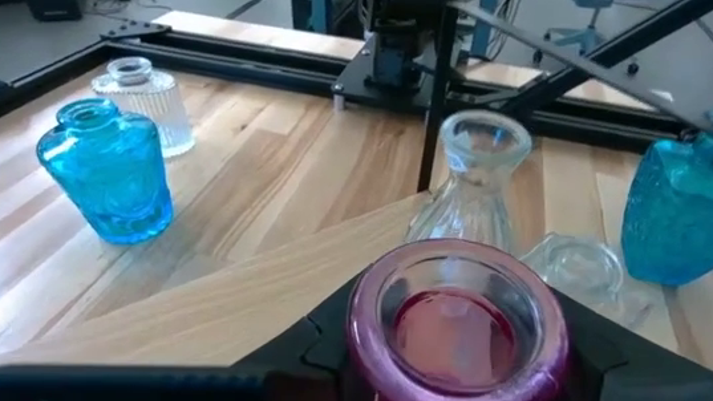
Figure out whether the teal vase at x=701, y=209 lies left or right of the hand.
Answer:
Right
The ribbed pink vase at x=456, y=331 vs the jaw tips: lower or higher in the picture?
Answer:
Lower
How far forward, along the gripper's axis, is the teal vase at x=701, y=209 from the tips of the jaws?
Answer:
Approx. 16.5 centimeters
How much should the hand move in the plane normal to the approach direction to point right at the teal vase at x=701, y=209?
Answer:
18.1 centimeters right; 4.0 centimeters down
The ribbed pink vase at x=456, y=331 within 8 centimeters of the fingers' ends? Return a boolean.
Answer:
True
